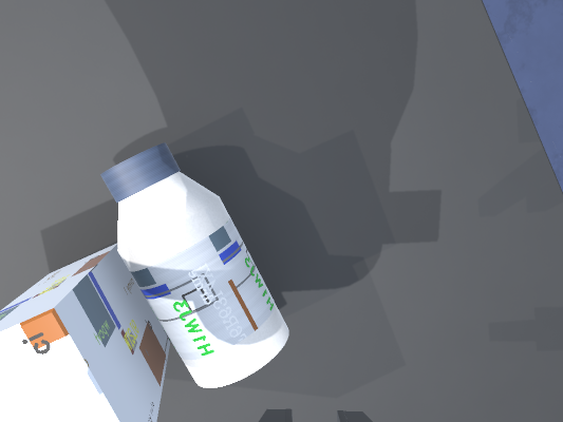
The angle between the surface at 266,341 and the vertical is 55°.
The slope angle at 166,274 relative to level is 19°.
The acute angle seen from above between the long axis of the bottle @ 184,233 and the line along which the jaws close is 63°.
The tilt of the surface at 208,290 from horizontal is 8°.
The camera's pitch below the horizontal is 78°.
